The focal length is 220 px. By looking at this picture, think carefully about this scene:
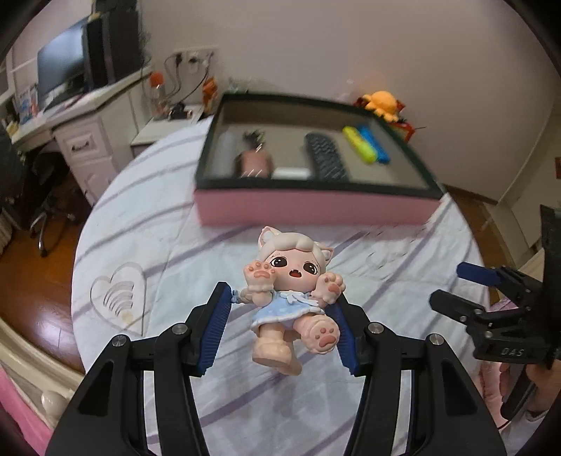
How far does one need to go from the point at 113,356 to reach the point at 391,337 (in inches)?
4.04

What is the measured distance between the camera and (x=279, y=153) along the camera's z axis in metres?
0.286

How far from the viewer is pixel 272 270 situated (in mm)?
101

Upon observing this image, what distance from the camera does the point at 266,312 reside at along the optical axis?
0.093m

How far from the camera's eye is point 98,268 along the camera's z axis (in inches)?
6.09

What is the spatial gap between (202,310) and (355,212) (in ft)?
0.581

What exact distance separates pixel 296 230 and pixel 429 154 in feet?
5.565

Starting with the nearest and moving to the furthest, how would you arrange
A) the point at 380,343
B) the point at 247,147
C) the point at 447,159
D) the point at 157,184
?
1. the point at 380,343
2. the point at 157,184
3. the point at 247,147
4. the point at 447,159

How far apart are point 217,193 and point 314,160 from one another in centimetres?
14.2

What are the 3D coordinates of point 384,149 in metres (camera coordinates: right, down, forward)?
(0.187, -0.138, 0.317)

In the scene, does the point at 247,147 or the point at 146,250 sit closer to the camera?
the point at 146,250

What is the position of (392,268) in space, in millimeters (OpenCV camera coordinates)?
(121, 39, 197)

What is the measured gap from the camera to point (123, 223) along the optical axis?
0.189 metres

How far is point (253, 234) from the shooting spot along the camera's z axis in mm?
204

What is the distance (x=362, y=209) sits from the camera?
8.20 inches

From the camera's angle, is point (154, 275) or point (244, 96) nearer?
point (154, 275)

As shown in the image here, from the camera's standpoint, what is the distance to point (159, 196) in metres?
0.218

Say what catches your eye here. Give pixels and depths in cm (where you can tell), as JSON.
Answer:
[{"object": "yellow highlighter", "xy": [358, 144], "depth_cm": 31.4}, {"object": "remote", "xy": [326, 158], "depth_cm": 26.5}, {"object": "pink bottle", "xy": [256, 163], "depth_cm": 19.9}, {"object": "cat-eared doll", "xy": [291, 281], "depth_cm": 10.1}, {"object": "monitor", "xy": [60, 74]}]
